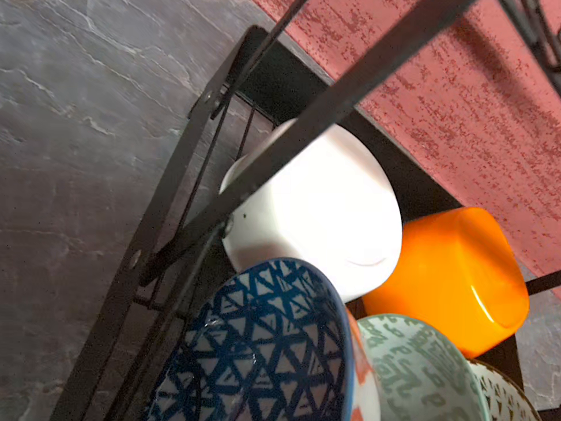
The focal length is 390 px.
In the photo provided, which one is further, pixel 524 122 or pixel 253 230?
pixel 524 122

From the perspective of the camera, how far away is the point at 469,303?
21.4 cm

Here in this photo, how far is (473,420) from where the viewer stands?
0.16 meters

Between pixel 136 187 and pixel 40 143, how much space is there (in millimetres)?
45

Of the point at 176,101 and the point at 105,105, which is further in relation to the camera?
the point at 176,101

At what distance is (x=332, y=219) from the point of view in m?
0.20

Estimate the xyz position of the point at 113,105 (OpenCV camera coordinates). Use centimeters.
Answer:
(-9.2, -5.6, 25.4)

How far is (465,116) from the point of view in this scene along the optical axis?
1.389 ft

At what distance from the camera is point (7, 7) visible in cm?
24.3

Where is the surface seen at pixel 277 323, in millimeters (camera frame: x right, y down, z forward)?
(0, 50, 185)

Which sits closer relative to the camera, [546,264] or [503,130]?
[503,130]

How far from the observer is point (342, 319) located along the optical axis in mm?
121

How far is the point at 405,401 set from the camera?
0.21 metres

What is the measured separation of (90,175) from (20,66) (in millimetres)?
61

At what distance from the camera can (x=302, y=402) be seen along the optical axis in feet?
0.57

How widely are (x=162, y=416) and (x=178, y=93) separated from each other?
0.622ft

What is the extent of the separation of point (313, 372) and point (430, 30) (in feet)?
0.48
